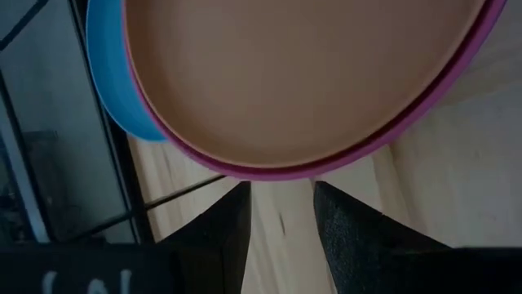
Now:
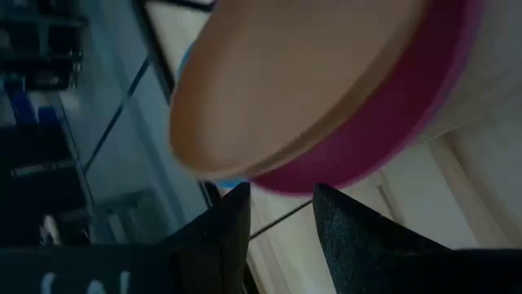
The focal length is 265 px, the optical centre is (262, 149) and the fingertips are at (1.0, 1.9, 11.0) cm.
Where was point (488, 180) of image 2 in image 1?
[413, 179]
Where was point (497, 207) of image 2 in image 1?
[414, 206]
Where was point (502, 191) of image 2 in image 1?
[422, 191]
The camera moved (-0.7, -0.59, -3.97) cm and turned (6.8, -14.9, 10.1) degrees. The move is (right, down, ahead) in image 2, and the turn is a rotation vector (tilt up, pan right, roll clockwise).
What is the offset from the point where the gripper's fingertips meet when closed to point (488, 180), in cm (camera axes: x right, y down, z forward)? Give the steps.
Same point in image 1: (413, 179)
Lens distortion: small
Without the rotation = (413, 179) rotated by (-6.8, 14.9, -10.1) degrees = (534, 181)
Disparity in x = 534 − 488 = 46 px
Pixels from centre = 534 − 262 = 272 px
Depth = (focal length × move right − pixels from centre × move ahead) / disparity = (265 × (-0.7) − 272 × (-3.97)) / 46 = (-185.5 − (-1079.84)) / 46 = 894.34 / 46 = 19.4 cm
Right of the camera ≈ 16.8 cm
Down from the camera ≈ 2.3 cm
From the fingertips = (right, down, depth) − fingertips = (16.8, 2.3, 19.4) − (1.0, 1.9, 11.0) = (15.8, 0.4, 8.4) cm
Between the fingers? no
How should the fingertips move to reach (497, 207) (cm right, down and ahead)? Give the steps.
Same point in image 1: (414, 206)
Lens distortion: small
Without the rotation = (414, 206) rotated by (-6.8, 14.9, -10.1) degrees = (546, 215)
Disparity in x = 546 − 497 = 49 px
Pixels from centre = 546 − 262 = 284 px
Depth = (focal length × move right − pixels from centre × move ahead) / disparity = (265 × (-0.7) − 284 × (-3.97)) / 49 = (-185.5 − (-1127.48)) / 49 = 941.98 / 49 = 19.2 cm
Right of the camera ≈ 17.2 cm
Down from the camera ≈ 4.3 cm
From the fingertips = (right, down, depth) − fingertips = (17.2, 4.3, 19.2) − (1.0, 1.9, 11.0) = (16.2, 2.4, 8.2) cm
Between the fingers? no
